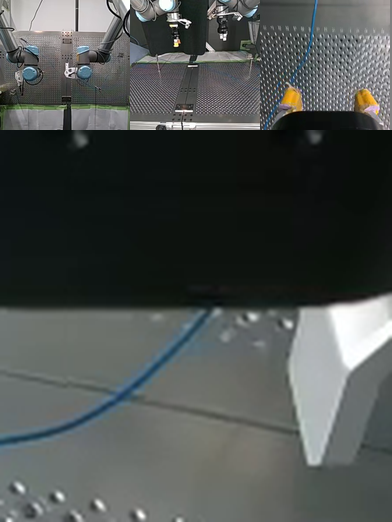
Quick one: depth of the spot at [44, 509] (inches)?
Approx. 19.8 in

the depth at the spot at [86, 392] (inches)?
Approx. 21.8 in

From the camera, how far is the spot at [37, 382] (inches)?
Approx. 21.7 in

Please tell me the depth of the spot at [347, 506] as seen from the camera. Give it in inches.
Approx. 21.0 in

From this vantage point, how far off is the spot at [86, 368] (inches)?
Approx. 22.2 in

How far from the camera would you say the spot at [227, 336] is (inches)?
Approx. 23.3 in

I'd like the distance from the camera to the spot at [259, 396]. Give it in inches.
Approx. 22.4 in

